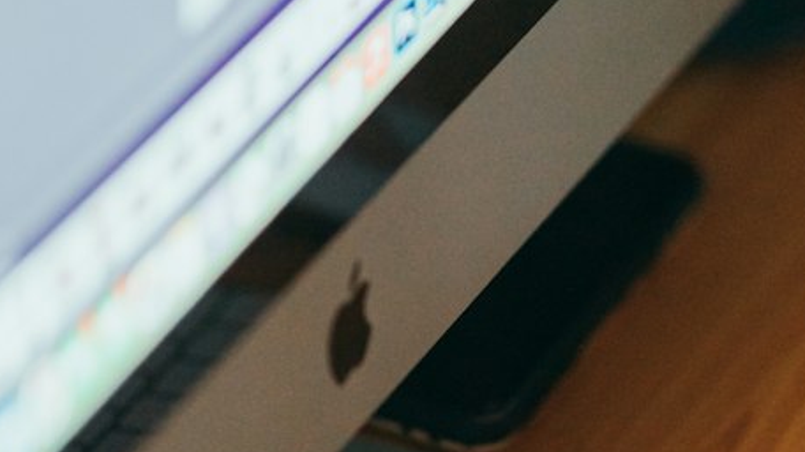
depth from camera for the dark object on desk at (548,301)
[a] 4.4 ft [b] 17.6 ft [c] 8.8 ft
[a] 4.4 ft

